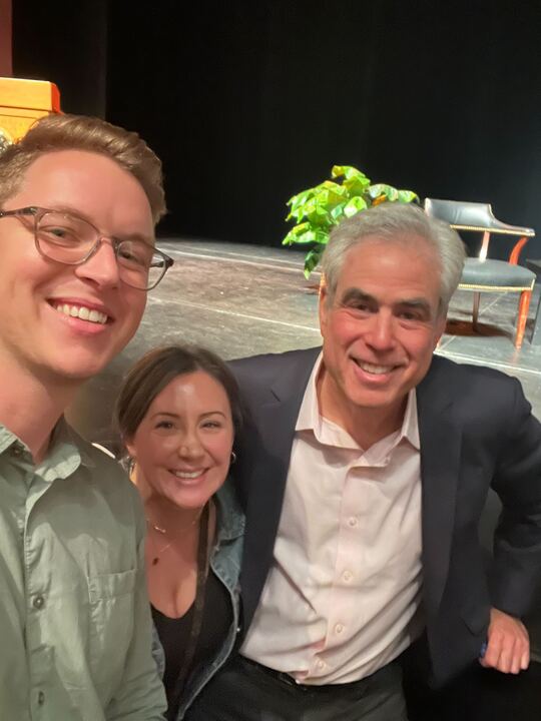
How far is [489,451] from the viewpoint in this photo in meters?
1.47

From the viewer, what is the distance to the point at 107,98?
1146 cm

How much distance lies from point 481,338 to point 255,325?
1.70 m

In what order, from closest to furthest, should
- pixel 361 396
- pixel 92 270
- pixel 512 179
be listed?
pixel 92 270, pixel 361 396, pixel 512 179

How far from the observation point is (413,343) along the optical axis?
1.38m

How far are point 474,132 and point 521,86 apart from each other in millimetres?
749

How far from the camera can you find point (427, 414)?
1.45 meters

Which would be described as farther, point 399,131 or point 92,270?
point 399,131

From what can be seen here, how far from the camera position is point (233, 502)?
57.6 inches

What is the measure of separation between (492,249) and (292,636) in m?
8.60

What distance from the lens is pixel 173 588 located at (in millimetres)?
1339

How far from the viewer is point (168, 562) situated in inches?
52.9

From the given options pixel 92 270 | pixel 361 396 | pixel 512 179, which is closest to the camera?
pixel 92 270

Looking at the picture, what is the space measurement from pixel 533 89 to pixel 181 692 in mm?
8498

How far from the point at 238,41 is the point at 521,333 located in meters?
6.95

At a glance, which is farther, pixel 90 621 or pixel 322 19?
pixel 322 19

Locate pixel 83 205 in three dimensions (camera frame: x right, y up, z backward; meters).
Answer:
(-0.22, 0.18, -0.83)

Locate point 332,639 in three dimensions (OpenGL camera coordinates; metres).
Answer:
(0.12, -0.55, -1.40)

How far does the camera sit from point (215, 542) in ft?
4.65

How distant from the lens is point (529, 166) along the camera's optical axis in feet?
28.2

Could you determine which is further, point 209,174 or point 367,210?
point 209,174

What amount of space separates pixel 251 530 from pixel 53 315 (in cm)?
76

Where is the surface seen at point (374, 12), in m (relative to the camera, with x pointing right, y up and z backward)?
(1.32, 4.42, -8.92)
